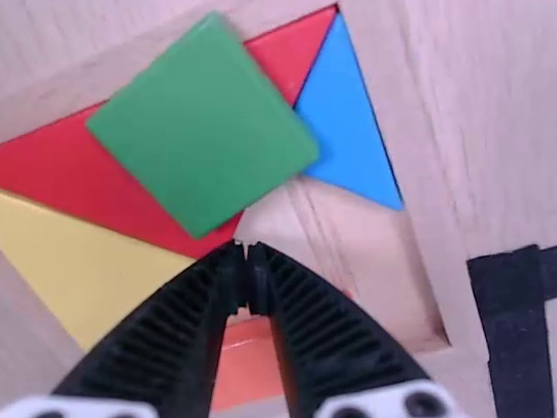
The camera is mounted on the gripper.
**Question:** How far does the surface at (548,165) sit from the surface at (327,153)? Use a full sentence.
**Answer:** The estimated distance from the surface at (548,165) to the surface at (327,153) is 0.056 m.

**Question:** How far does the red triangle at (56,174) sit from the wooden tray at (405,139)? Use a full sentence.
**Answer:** The estimated distance from the red triangle at (56,174) to the wooden tray at (405,139) is 0.088 m.

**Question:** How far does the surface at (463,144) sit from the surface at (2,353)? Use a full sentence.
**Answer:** The estimated distance from the surface at (463,144) to the surface at (2,353) is 0.150 m.

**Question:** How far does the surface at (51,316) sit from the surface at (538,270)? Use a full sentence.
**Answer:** The estimated distance from the surface at (51,316) to the surface at (538,270) is 0.143 m.

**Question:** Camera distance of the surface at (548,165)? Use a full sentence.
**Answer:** From where the picture was taken, the surface at (548,165) is about 0.118 m away.

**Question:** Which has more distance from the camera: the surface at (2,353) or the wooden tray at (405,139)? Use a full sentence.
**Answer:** Checking the wooden tray at (405,139) against the surface at (2,353), the farther from the camera turns out to be the surface at (2,353).

